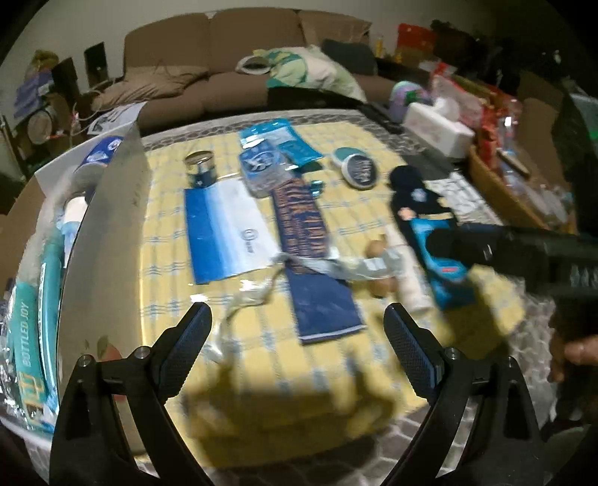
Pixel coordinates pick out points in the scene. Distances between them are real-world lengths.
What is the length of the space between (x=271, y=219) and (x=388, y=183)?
0.202 m

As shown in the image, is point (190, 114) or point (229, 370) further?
point (190, 114)

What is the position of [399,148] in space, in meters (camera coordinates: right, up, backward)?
(0.229, 0.206, -0.452)

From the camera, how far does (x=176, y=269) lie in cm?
22.0

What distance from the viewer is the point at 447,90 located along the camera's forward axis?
410 millimetres

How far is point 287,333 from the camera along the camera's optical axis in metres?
0.190

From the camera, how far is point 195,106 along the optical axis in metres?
0.796

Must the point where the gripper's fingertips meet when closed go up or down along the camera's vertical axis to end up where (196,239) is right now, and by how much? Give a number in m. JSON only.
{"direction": "up", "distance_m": 0.036}

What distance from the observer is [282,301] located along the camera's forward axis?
8.28 inches

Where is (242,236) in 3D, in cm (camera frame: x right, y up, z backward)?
(-6.2, 0.5, -25.7)

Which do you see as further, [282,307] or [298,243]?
[298,243]

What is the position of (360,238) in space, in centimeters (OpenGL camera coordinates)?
(7.5, 0.3, -26.7)

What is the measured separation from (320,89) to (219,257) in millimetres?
954

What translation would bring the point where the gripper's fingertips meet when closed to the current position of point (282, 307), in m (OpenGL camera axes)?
(-0.014, -0.027, -0.076)

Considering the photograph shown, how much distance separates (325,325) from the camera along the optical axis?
0.185m

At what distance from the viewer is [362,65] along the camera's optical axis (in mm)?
1166

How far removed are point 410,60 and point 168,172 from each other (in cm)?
197.2

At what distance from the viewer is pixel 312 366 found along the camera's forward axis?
170mm

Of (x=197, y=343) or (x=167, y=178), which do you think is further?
(x=167, y=178)

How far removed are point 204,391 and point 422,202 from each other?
0.339 metres

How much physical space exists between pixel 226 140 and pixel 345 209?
0.949ft

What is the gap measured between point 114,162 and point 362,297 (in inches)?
11.81

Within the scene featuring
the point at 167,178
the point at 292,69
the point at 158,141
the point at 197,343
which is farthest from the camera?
the point at 292,69

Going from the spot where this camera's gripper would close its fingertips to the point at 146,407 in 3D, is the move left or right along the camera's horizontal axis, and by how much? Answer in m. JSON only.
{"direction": "left", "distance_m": 0.042}

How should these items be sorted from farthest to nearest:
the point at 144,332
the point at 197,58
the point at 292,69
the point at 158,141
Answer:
1. the point at 197,58
2. the point at 292,69
3. the point at 158,141
4. the point at 144,332

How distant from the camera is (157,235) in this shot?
0.814ft

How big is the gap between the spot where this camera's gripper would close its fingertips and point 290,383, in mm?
85
